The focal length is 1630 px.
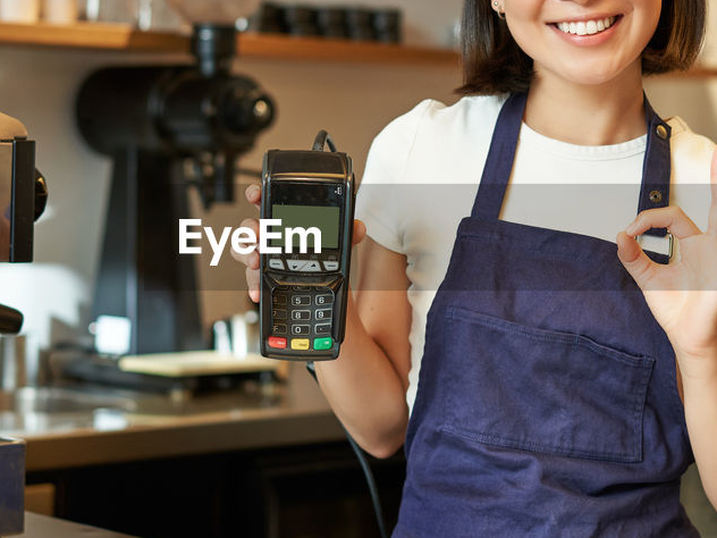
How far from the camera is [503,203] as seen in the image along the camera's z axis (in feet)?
5.63

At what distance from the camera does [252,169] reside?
3.42 metres

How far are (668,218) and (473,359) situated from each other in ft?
1.14

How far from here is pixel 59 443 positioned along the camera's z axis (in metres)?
2.63

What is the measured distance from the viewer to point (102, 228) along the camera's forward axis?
11.0 feet

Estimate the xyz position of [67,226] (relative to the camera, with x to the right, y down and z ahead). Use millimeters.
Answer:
(-593, -87, 3320)

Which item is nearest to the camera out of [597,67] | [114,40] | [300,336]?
[300,336]

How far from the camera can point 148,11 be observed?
319 centimetres

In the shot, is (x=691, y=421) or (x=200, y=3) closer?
(x=691, y=421)

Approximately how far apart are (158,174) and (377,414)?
61.4 inches

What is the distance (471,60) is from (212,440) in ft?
4.13

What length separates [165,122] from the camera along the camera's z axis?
308cm

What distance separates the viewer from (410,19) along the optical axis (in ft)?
12.8

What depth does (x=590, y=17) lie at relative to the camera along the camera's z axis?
1.54 meters

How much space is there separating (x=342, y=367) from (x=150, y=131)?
62.0 inches

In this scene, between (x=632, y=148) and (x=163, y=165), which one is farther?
(x=163, y=165)

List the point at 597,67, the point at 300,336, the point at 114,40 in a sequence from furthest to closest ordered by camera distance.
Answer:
the point at 114,40, the point at 597,67, the point at 300,336

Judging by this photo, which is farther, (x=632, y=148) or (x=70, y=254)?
(x=70, y=254)

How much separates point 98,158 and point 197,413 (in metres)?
0.71

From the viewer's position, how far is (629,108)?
67.3 inches

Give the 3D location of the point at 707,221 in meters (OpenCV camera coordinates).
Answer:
(0.33, -0.05, 1.56)

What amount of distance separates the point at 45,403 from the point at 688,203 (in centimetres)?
166

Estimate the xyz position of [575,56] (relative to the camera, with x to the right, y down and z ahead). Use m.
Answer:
(0.21, -0.21, 1.57)
